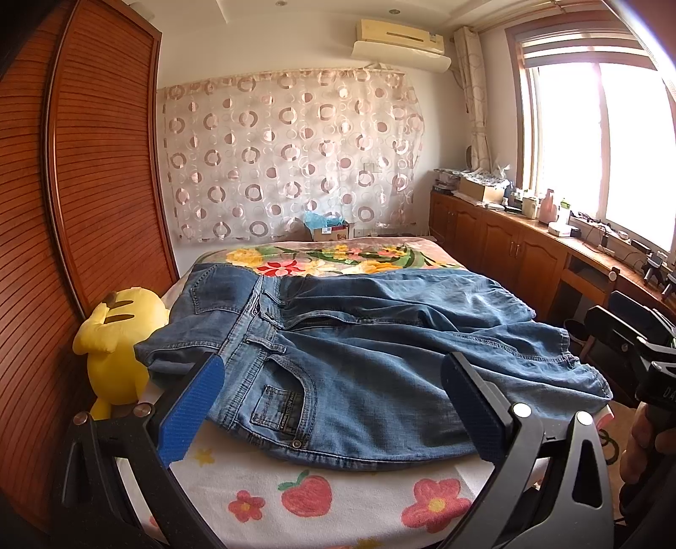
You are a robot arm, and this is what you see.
<question>In this picture, how far from the camera is the yellow plush toy at (116, 342)?</question>
<answer>0.43 m</answer>
<question>Can you tell if the surface at (129, 406) is more than 0.9 m away from the camera? (Y/N)</question>
<answer>N</answer>
<question>Along the viewing direction, how far away is the counter at (549, 237)?</question>
<answer>1.10 m</answer>
